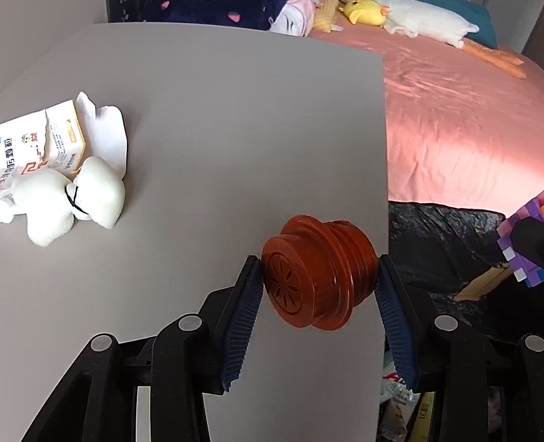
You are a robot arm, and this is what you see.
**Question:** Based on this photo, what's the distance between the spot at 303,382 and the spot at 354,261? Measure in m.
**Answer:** 0.077 m

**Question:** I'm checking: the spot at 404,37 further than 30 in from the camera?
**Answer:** yes

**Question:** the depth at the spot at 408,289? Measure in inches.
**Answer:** 3.5 in

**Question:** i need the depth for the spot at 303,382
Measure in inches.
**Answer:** 5.4 in

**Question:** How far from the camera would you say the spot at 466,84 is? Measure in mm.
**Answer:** 932 mm

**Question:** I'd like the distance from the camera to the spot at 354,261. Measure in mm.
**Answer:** 99 mm

